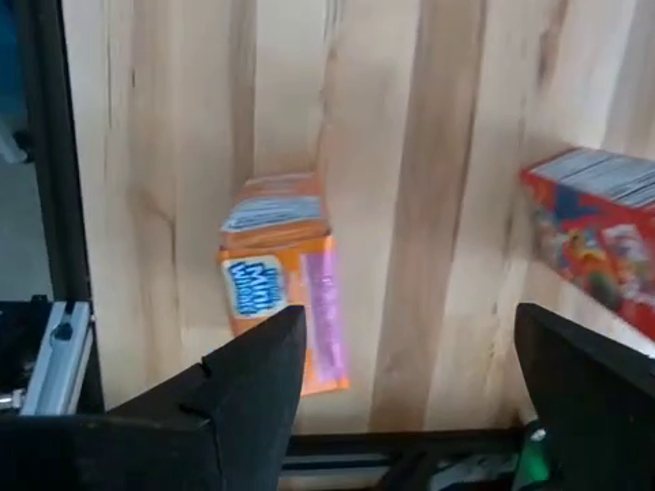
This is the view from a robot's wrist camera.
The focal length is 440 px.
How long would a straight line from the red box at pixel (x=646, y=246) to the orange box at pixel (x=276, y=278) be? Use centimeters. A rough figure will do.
16 cm.
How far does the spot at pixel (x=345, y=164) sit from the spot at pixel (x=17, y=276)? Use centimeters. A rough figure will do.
114 cm.
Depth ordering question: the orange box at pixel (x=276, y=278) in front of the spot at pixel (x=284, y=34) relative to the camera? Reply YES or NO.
YES.
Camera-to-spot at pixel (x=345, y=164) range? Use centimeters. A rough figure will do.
27 cm.
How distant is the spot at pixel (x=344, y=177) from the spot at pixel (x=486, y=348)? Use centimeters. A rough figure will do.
17 cm.
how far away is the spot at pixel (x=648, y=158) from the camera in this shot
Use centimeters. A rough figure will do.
28 cm.
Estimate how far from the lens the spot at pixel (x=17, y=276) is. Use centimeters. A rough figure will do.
112 cm.
